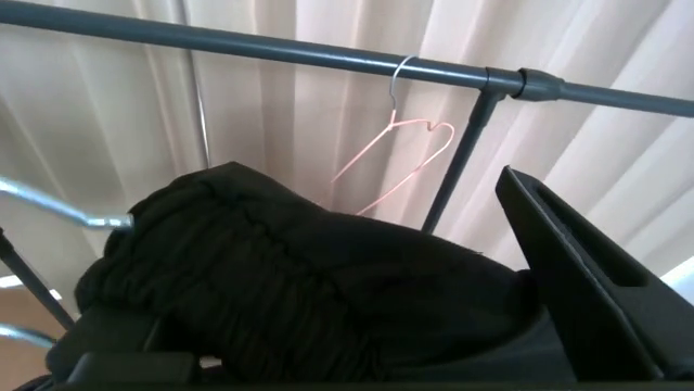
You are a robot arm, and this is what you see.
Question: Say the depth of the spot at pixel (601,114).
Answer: About 704 mm from the camera.

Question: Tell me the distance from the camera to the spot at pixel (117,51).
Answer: Estimated at 596 mm.

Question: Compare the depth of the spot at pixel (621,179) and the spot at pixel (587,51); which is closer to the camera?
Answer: The spot at pixel (587,51) is nearer the lens.

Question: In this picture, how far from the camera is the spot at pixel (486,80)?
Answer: It's about 379 mm away.

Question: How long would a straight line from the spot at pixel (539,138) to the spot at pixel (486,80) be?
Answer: Approximately 485 mm.

